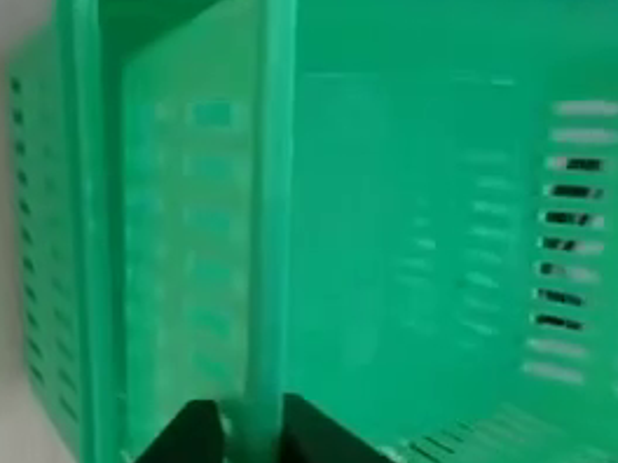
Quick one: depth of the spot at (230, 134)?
10.4 cm.

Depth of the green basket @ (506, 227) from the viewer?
23.8 cm.

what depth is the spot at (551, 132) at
23.5 cm.

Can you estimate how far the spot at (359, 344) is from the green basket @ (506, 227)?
5.8 cm.

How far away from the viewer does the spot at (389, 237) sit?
22.1 cm.

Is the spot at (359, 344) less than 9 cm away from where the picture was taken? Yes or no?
No.

